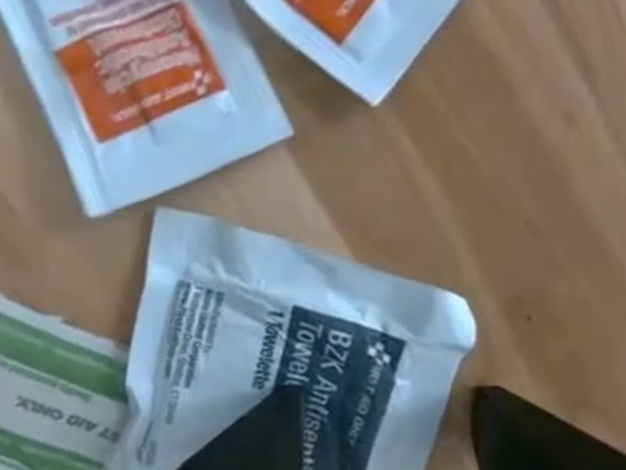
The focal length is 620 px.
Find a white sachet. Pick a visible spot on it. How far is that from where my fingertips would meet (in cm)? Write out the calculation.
Where the fingertips would meet: pixel (402, 406), depth ≈ 10.9 cm
White sachet: pixel (265, 313), depth ≈ 9.1 cm
Forward = object depth - fingertip depth = 9.1 - 10.9 = -1.8 cm
Right of the fingertips ≈ -2.2 cm
Down from the fingertips ≈ -1.7 cm
Total distance = √(forward² + right² + down²) = √((-1.8)² + (-2.2)² + (-1.7)²) = 3.3 cm
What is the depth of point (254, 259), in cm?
8.9
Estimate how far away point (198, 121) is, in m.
0.083
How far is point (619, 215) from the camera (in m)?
0.087
